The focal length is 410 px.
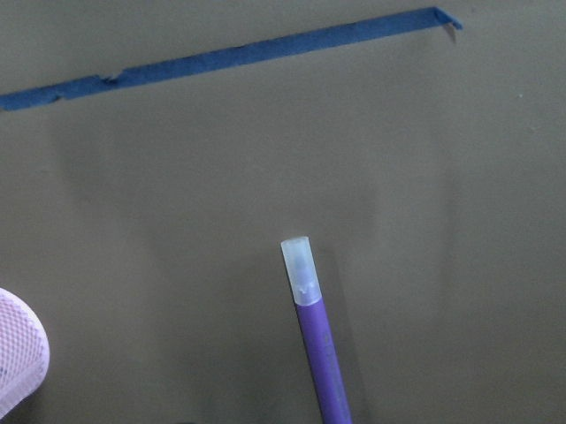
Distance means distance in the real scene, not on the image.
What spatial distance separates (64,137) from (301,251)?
0.150m

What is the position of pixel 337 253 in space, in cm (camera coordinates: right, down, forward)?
(3.0, 2.4, 23.3)

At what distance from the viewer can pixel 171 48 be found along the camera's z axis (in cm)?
22.0

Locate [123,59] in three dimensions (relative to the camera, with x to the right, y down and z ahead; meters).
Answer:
(-0.088, -0.083, 0.223)

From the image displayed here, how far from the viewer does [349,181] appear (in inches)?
8.86

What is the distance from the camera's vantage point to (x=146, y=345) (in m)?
0.252

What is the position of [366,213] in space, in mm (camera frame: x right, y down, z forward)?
(46, 1, 227)

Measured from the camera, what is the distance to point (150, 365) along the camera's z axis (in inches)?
10.02

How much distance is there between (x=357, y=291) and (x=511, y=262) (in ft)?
0.281

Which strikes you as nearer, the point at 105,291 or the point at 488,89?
the point at 488,89

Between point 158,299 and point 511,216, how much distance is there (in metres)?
0.207

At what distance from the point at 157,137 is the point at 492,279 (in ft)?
0.667

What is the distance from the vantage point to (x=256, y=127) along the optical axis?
8.82 inches

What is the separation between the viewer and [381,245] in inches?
9.04

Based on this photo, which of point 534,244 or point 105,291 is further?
point 105,291

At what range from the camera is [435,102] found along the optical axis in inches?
8.45

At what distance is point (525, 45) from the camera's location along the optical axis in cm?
20.6

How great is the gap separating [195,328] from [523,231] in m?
0.195

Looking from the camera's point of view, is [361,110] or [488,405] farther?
[488,405]

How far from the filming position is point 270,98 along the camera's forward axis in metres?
0.221
